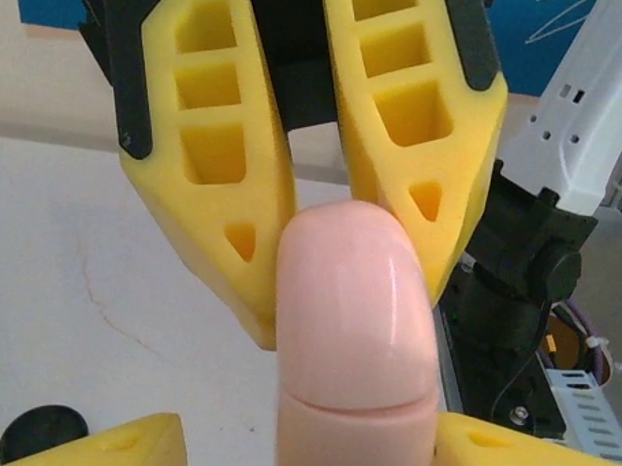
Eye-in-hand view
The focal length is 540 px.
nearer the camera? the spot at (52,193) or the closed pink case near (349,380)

closed pink case near (349,380)

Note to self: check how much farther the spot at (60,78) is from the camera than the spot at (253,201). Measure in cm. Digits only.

58.7

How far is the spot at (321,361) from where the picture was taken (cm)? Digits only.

6.5

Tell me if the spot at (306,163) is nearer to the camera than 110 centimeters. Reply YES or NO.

YES

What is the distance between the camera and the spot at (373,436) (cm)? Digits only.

6.5

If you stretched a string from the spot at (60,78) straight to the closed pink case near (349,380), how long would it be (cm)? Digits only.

72.1

